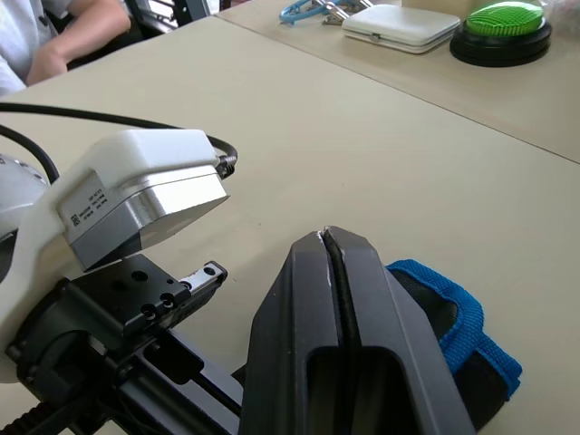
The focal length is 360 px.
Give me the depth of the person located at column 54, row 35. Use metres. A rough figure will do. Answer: 0.80 m
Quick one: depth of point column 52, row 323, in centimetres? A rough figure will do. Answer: 11 cm
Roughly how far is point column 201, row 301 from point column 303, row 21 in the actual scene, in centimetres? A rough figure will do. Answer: 46 cm
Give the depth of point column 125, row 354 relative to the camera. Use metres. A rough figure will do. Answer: 0.12 m
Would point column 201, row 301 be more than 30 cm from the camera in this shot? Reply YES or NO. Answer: NO
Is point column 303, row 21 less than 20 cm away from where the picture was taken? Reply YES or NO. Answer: NO
